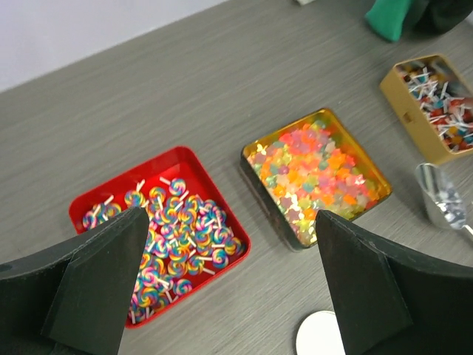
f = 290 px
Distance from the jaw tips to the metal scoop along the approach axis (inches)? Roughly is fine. 6 inches.
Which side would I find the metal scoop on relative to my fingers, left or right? Right.
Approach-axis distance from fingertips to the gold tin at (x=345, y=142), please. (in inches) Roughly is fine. 10 inches.
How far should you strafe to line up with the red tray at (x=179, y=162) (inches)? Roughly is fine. Left by 3 inches.
